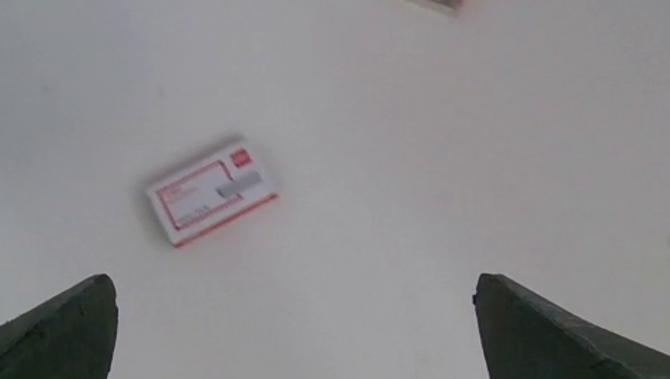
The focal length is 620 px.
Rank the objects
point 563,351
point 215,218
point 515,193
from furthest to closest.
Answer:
point 515,193
point 215,218
point 563,351

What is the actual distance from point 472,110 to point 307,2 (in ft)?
0.416

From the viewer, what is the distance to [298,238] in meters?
0.370

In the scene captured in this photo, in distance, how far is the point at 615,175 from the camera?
15.52 inches

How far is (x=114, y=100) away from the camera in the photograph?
1.241ft

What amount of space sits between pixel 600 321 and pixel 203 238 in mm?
244

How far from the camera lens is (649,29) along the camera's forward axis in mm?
418

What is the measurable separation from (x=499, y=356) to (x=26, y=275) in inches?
12.17

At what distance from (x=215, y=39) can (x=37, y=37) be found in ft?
0.369

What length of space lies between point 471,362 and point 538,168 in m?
0.127

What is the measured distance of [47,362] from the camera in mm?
105

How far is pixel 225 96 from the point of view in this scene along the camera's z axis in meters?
0.385

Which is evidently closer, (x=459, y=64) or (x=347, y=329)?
(x=347, y=329)

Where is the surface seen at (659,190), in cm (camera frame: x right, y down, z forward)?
(20.3, 0.1, 39.4)

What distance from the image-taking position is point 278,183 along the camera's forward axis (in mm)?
376

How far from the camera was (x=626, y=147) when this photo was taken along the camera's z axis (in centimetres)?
39.9

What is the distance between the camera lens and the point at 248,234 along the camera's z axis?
0.368 m

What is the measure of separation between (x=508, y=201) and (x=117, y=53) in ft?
0.856

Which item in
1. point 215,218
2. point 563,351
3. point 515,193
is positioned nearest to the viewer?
point 563,351

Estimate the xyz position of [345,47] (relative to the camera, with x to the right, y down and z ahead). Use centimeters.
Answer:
(0.6, -9.0, 39.8)

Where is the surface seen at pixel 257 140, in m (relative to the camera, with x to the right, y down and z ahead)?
(-0.048, -0.030, 0.380)

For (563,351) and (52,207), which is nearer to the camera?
(563,351)

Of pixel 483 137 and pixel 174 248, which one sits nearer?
pixel 174 248
